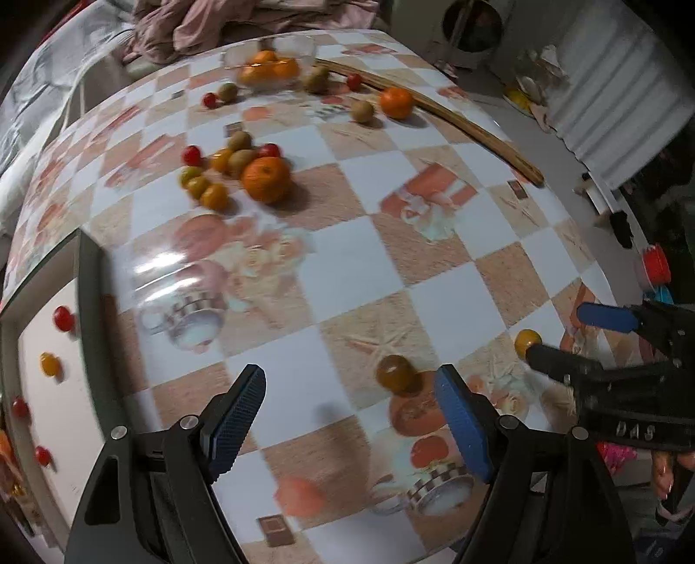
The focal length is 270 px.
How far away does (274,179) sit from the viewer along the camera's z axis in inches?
6.81

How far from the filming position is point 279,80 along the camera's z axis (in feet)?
0.771

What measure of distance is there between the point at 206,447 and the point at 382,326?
0.435 feet

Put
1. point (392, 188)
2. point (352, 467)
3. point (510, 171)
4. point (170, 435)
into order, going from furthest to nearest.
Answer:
point (510, 171) → point (392, 188) → point (352, 467) → point (170, 435)

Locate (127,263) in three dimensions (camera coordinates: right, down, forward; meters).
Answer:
(-0.188, -0.028, 0.167)

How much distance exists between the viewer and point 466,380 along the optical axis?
0.556 ft

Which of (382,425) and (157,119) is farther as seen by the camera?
(157,119)

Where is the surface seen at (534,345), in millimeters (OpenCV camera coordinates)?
(113, 31, 135)

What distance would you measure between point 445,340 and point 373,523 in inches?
5.41

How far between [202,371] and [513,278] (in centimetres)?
25.1

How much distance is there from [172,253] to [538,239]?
333 millimetres

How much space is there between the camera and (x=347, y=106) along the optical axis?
0.248 metres

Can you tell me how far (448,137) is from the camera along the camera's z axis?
0.249m

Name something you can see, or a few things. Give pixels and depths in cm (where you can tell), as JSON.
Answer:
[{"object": "orange", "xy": [266, 179], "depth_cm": 17.1}, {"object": "tray", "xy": [89, 313]}, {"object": "glass bowl", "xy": [269, 61]}, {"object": "long wooden stick", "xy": [435, 109], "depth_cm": 25.2}, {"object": "brownish-orange tomato", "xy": [394, 371], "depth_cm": 15.0}, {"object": "checkered desk", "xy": [348, 269], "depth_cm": 18.5}]

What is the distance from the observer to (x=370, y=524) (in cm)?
12.9

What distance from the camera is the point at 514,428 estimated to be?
0.219 feet

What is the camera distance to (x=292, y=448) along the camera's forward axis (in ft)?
0.475

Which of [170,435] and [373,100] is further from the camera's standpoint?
[373,100]
